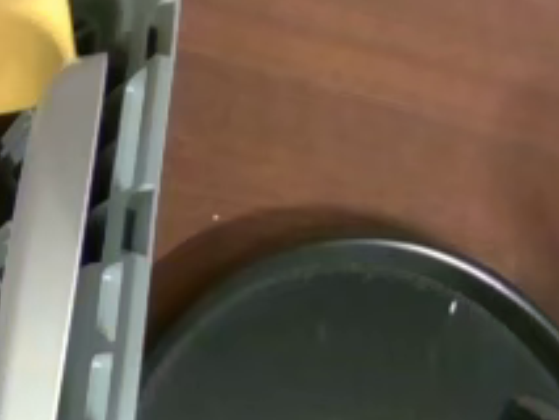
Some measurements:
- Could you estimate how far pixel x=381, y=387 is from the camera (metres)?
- 0.533 metres
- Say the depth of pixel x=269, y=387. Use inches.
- 19.6 inches
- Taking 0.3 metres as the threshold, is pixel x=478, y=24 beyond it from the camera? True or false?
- True
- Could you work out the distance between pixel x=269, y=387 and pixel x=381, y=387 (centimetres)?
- 7.4 centimetres
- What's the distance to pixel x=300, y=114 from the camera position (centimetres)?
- 55.4 centimetres
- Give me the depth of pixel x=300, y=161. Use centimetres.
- 54.6 centimetres
